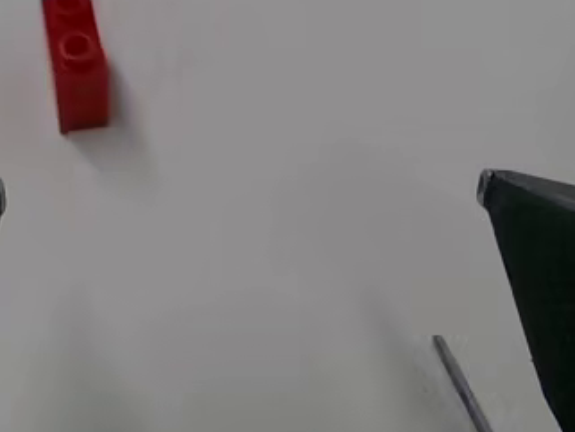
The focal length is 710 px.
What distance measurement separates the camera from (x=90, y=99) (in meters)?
0.196

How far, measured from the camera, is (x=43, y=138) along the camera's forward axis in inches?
8.15

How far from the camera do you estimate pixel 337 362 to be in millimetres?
197

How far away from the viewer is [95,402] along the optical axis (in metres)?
0.171

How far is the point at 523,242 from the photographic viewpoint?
99mm

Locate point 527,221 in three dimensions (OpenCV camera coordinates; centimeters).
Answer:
(3.0, 0.0, 9.7)

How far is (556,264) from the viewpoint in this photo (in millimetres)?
90

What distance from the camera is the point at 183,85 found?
0.227m

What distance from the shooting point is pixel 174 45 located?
0.231 metres

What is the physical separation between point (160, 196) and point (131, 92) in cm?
3.7

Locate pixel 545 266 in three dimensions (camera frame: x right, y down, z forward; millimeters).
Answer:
(31, 6, 93)

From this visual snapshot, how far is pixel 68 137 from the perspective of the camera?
0.687ft

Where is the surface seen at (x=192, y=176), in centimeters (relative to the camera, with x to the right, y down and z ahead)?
(-2.9, -1.2, 21.5)
